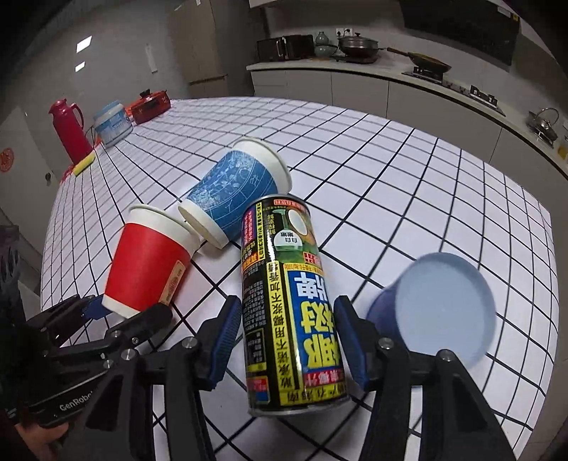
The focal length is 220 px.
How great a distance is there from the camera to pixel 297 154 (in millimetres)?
266

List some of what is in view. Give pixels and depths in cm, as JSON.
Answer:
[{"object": "can", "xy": [289, 301], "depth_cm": 10.1}]

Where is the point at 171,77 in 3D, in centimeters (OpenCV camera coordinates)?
(-135.2, -197.2, 173.7)

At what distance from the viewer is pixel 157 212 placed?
137 mm

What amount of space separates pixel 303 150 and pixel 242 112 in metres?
0.243

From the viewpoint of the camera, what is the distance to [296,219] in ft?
0.443

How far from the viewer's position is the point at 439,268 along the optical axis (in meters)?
0.098

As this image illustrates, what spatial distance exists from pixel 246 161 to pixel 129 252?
0.114 m

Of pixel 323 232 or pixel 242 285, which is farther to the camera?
pixel 323 232

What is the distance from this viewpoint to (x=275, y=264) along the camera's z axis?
0.374ft

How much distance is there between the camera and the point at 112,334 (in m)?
0.090

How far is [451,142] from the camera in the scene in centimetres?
96.5

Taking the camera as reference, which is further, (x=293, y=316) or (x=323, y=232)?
(x=323, y=232)

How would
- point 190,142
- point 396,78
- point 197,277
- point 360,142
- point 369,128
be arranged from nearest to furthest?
point 197,277 → point 360,142 → point 369,128 → point 190,142 → point 396,78

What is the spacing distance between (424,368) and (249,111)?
0.500 metres

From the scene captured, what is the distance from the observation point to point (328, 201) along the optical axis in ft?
0.680

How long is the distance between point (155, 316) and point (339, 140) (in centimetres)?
30.2

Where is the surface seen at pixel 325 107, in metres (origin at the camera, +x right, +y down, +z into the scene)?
(0.080, -0.274, 0.370)
